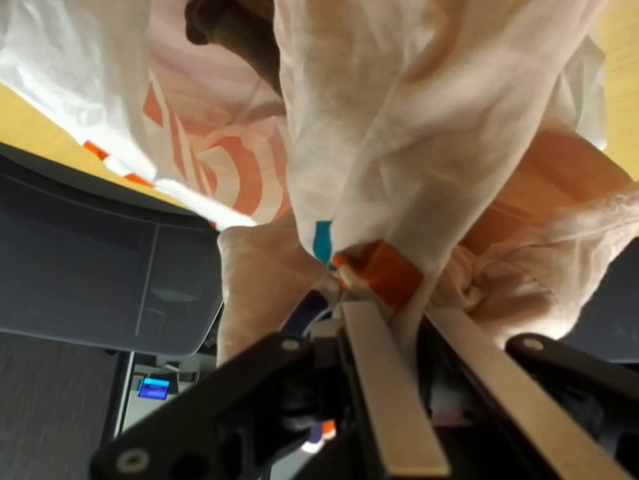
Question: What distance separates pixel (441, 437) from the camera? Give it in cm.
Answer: About 8.4 cm from the camera.

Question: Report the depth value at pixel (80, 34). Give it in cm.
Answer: Close to 20.3 cm.

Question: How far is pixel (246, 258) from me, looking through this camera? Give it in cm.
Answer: 18.6 cm.

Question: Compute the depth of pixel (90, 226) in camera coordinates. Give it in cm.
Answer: Somewhere near 92.3 cm.

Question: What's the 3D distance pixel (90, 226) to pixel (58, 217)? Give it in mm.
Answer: ~59 mm

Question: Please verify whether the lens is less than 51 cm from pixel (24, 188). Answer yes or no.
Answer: no

